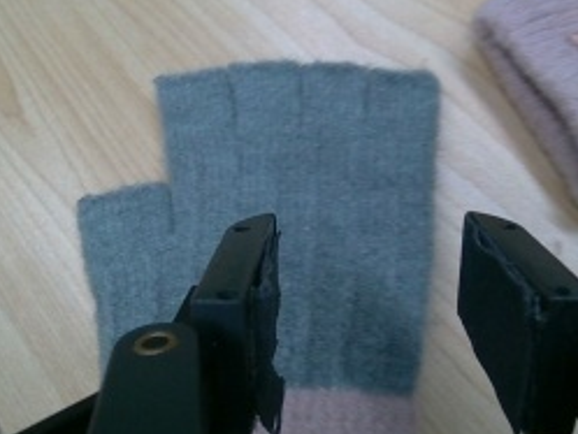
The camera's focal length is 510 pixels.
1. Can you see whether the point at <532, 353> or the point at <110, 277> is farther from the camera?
point at <110, 277>
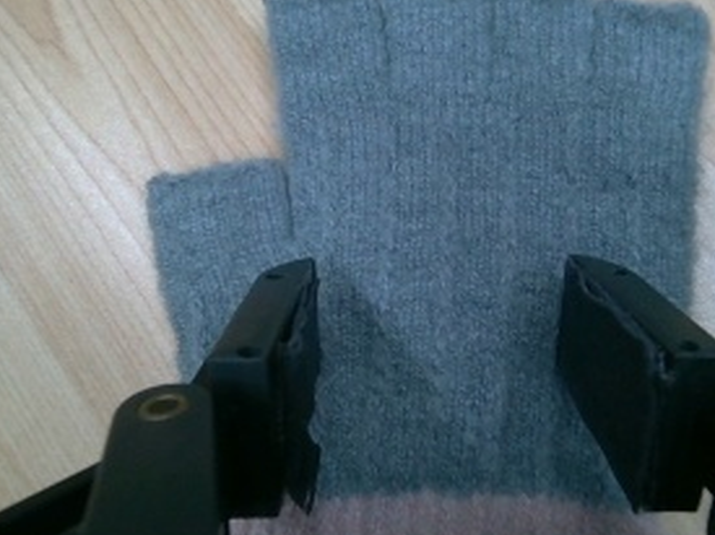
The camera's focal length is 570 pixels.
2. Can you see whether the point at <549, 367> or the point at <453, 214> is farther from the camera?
point at <453, 214>
